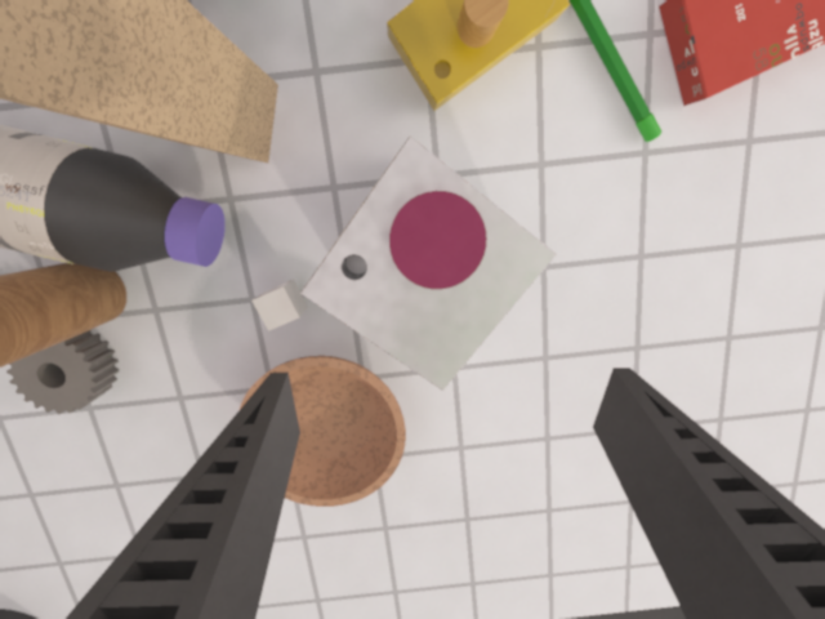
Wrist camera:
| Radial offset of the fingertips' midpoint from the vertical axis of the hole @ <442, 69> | 4 in |
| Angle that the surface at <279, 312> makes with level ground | 0 degrees |
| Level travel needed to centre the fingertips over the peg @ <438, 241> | 1 in |
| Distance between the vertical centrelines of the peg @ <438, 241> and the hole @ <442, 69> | 3 in |
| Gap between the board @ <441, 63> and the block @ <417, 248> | 1 in |
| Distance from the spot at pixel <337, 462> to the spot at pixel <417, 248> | 6 in |
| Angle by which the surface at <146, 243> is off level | 37 degrees |
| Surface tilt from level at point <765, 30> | 0 degrees |
